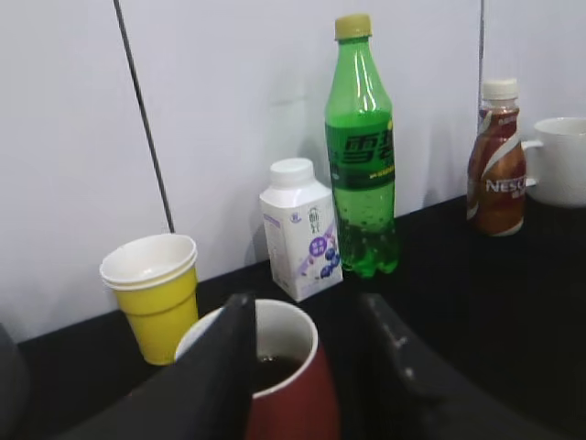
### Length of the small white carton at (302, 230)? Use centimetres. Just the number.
12.5

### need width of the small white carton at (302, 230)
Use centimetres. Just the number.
6.5

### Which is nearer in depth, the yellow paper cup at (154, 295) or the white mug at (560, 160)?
yellow paper cup

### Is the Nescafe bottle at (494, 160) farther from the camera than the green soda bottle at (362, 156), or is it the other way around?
Nescafe bottle

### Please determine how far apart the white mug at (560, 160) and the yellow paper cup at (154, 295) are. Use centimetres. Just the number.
45.6

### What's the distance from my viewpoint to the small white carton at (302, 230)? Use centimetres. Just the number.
39.0

